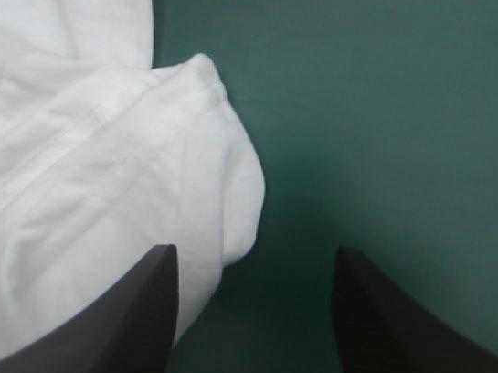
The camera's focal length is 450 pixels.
For the fingers to point straight at the cloth at pixel 100,157, how much horizontal and vertical travel is needed?
=> 5.1 cm left and 2.1 cm up.
In the approach direction, what's the distance between the fingertips and the cloth at pixel 100,157?
=> 3.6 cm.
